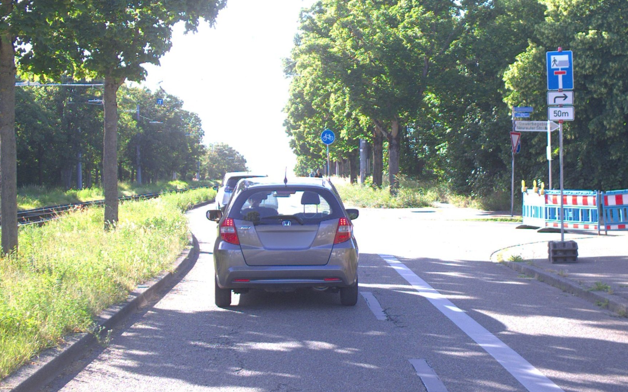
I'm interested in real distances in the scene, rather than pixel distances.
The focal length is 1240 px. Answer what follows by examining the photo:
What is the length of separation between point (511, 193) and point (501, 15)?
9.13 metres

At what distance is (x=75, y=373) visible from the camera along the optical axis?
9.63 meters

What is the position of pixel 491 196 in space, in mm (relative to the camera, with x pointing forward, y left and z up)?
(50564, -7237, -40)

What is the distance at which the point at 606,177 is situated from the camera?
137 feet

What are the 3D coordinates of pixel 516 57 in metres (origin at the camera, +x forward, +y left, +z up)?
(47.42, -7.74, 5.26)

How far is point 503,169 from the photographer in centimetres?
5045

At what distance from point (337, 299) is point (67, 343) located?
4.38m

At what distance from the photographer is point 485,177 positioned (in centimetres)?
5280

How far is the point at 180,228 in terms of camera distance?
84.6ft

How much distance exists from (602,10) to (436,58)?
29.0 feet

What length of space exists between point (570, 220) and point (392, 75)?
739 inches

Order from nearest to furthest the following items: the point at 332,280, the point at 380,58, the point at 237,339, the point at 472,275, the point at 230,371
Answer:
1. the point at 230,371
2. the point at 237,339
3. the point at 332,280
4. the point at 472,275
5. the point at 380,58

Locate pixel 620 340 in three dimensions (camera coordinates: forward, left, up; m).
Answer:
(12.07, -2.98, -1.40)

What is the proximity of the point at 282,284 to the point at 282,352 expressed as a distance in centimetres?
236

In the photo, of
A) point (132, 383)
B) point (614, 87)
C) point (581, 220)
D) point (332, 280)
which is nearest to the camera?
point (132, 383)

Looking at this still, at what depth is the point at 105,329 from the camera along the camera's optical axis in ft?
36.0

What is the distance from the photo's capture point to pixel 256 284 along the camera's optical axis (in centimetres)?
1331

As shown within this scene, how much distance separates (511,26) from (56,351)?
4063cm

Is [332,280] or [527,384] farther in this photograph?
[332,280]

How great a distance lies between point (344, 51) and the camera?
50.1m

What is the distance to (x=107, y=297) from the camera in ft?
42.3

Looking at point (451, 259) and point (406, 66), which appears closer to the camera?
point (451, 259)
